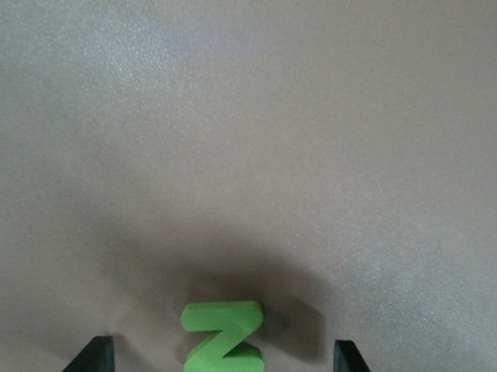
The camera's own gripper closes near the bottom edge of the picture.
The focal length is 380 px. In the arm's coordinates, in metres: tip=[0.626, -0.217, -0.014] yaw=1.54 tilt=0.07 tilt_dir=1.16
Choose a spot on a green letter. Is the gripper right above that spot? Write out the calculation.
Green letter: pixel (218, 358)
Spot straight below the gripper: (224, 357)
Offset right in the image ≈ -0.002 m
Offset up in the image ≈ 0.008 m
Image right, in the arm's axes = (cos(yaw), sin(yaw)) = (cos(1.54), sin(1.54)) = (0.031, 1.000)
Image up, in the arm's axes = (-sin(yaw), cos(yaw)) = (-1.000, 0.031)
Move = offset right · image right + offset up · image up = -0.002 · (0.031, 1.000) + 0.008 · (-1.000, 0.031) = (-0.008, -0.002) m
Target = tip + move = (0.626, -0.217) + (-0.008, -0.002) = (0.618, -0.219) m
Length of the move = √((-0.008)² + (-0.002)²) = 0.008 m
Lined up (within 0.02 m)? 0.008 < 0.02, so yes
